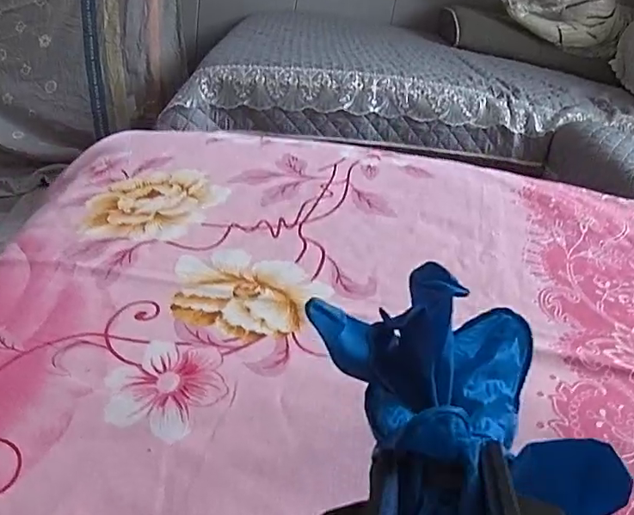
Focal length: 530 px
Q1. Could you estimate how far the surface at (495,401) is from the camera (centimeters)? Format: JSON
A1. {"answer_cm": 12.1}

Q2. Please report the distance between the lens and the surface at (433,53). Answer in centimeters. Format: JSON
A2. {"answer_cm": 162.5}

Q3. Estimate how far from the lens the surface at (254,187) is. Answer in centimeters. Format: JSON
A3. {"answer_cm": 41.8}

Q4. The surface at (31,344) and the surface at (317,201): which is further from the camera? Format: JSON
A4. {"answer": "surface at (317,201)"}

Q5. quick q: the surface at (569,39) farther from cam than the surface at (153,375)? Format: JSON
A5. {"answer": true}

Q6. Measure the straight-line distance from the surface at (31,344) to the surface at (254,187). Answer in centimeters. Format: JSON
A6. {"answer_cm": 21.1}

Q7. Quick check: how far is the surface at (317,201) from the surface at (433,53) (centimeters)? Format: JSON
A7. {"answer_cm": 142.1}

